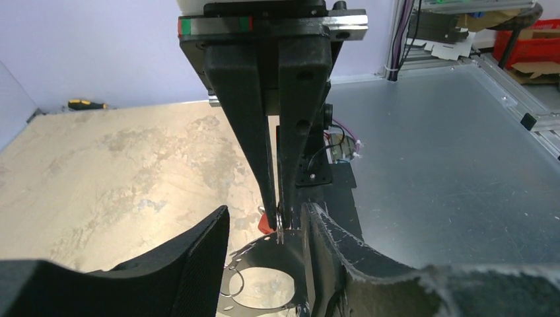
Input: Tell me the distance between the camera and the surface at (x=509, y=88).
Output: ~69.4 cm
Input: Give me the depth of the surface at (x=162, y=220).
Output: ~51.0 cm
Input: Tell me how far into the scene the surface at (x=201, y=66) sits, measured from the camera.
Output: ~12.9 cm
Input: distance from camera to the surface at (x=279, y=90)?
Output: ~12.2 cm
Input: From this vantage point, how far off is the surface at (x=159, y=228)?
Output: ~49.9 cm
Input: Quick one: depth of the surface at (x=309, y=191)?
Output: ~52.4 cm
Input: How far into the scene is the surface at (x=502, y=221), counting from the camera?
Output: ~44.9 cm
